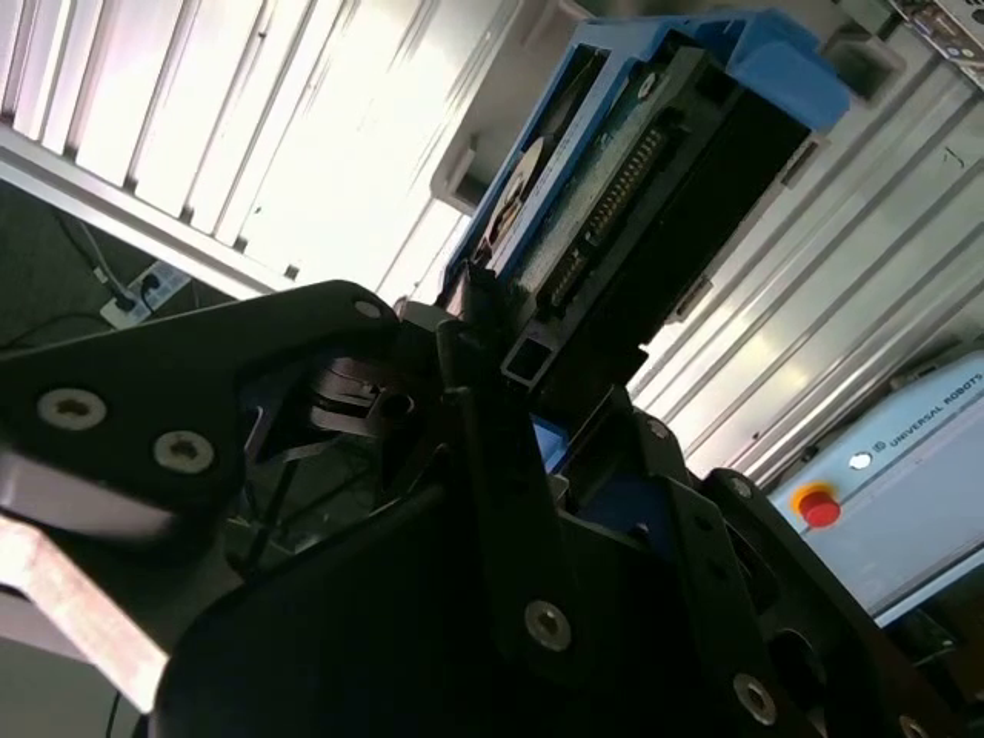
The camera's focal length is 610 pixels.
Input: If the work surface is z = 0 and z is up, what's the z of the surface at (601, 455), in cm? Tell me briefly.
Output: Measured up from the work surface, the surface at (601, 455) is at 32.2 cm.
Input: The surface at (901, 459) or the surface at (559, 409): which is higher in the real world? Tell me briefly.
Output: The one that's higher is the surface at (559, 409).
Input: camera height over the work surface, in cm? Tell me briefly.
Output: The camera is 42.1 cm above the work surface.
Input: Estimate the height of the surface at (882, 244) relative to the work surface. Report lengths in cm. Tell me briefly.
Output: Measured up from the work surface, the surface at (882, 244) is at 0.0 cm.
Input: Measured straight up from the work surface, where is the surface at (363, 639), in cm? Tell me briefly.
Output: Relative to the work surface, the height of the surface at (363, 639) is 38.3 cm.
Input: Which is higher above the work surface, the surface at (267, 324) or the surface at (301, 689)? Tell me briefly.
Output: Of the surface at (267, 324) and the surface at (301, 689), the surface at (301, 689) is higher.
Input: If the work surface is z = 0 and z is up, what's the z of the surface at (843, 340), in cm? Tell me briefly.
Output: The surface at (843, 340) is 0.0 cm above the work surface.
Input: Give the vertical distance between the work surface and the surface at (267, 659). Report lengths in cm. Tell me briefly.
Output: Measured up from the work surface, the surface at (267, 659) is at 38.7 cm.
